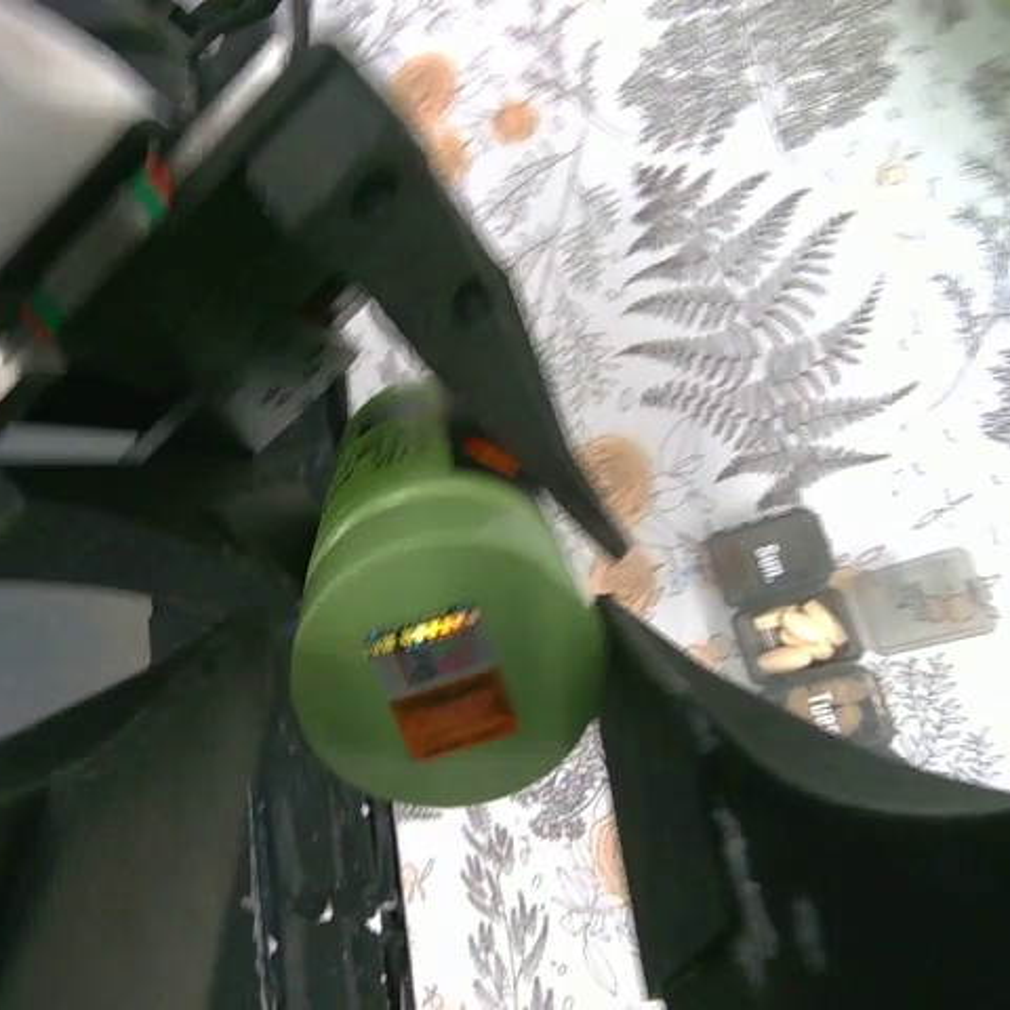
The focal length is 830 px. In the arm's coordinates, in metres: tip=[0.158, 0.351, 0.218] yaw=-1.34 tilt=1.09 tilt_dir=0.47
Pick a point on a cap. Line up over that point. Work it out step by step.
Cap: at (445, 657)
Going straight down, the gripper lands at: (430, 620)
Offset right in the picture ≈ 0.012 m
Offset up in the picture ≈ -0.007 m
Picture right, in the arm's axes = (cos(yaw), sin(yaw)) = (cos(-1.34), sin(-1.34)) = (0.229, -0.973)
Picture up, in the arm's axes = (-sin(yaw), cos(yaw)) = (0.973, 0.229)
Move = offset right × picture right + offset up × picture up = 0.012 × (0.229, -0.973) + (-0.007) × (0.973, 0.229) = (-0.004, -0.013) m
Target = tip + move = (0.158, 0.351) + (-0.004, -0.013) = (0.154, 0.338) m
Length of the move = √((-0.004)² + (-0.013)²) = 0.014 m
Lined up already (within 0.02 m)? 0.014 < 0.02, so yes
